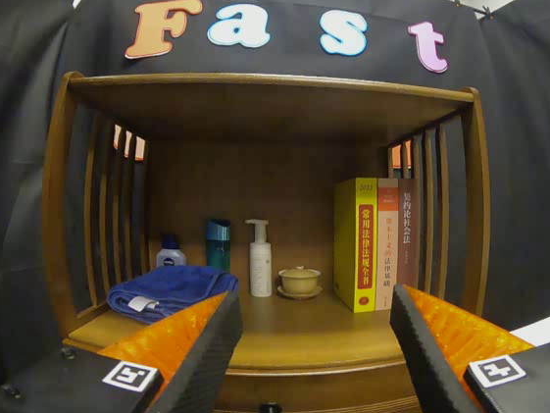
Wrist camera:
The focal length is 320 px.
- estimated depth of point [243, 257] (m): 0.861
- real distance point [386, 177] to point [153, 190] (m): 0.664
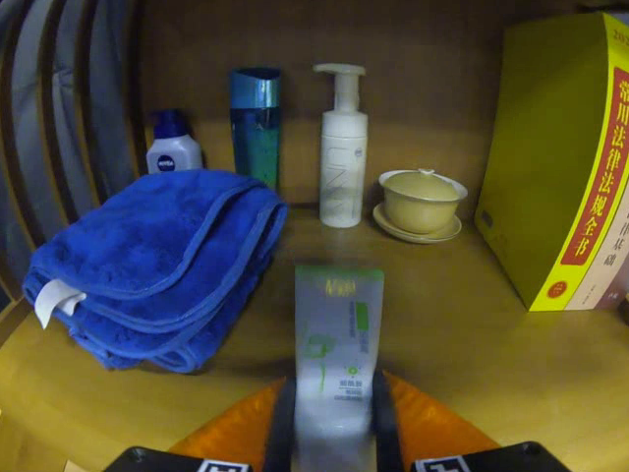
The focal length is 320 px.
- estimated depth of point [322, 413] (m): 0.110
- real distance point [337, 413] to point [261, 409] (m): 0.032
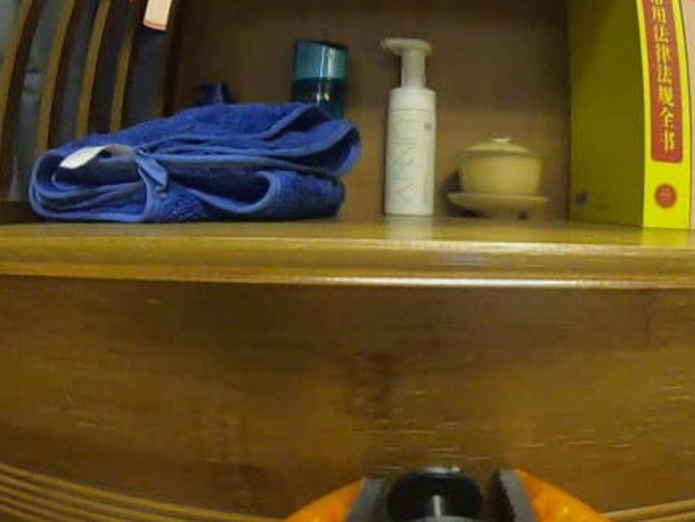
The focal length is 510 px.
- estimated depth of the dark teal cup at pixel [319, 74] (m): 0.617
- real distance the small lidded bowl at pixel [501, 173] to the dark teal cup at pixel [319, 74] (m): 0.271
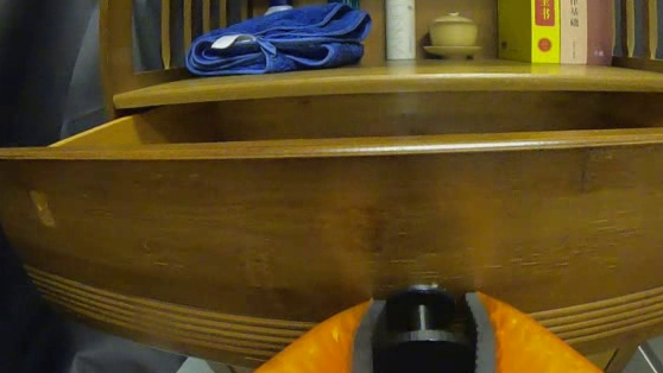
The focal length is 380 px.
- estimated depth of the small lidded bowl at pixel [453, 32] (m): 0.526
- real distance point [633, 172] to point [440, 346] (m): 0.094
